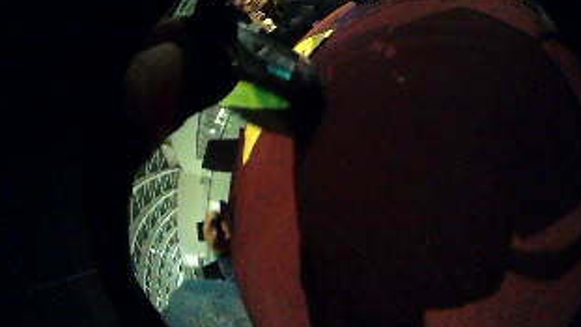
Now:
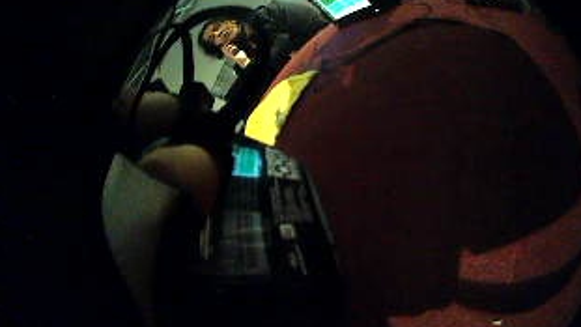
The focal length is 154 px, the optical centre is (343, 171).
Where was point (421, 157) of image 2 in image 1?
[374, 44]
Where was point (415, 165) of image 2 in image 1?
[371, 47]
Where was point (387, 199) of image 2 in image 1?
[357, 60]
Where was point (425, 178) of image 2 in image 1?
[373, 49]
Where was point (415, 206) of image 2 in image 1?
[368, 57]
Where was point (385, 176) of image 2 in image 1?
[358, 54]
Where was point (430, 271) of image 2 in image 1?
on the gripper
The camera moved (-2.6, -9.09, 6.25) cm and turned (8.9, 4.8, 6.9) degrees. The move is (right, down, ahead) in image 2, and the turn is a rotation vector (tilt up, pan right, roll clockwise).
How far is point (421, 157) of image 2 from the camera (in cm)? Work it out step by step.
In image 1: (374, 44)
Lens distortion: too large to triangulate
Estimated depth: about 5.6 cm
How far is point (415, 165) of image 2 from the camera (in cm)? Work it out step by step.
In image 1: (371, 47)
Lens distortion: too large to triangulate
Estimated depth: about 5.7 cm
